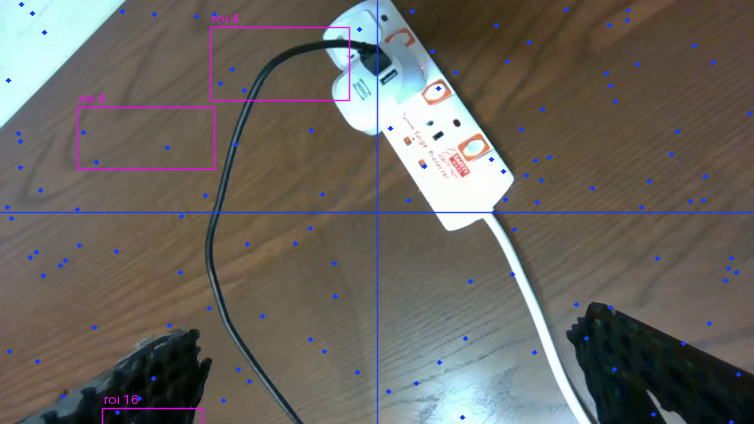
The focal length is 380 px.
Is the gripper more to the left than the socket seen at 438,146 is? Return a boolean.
true
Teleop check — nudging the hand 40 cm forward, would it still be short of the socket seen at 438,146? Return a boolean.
false
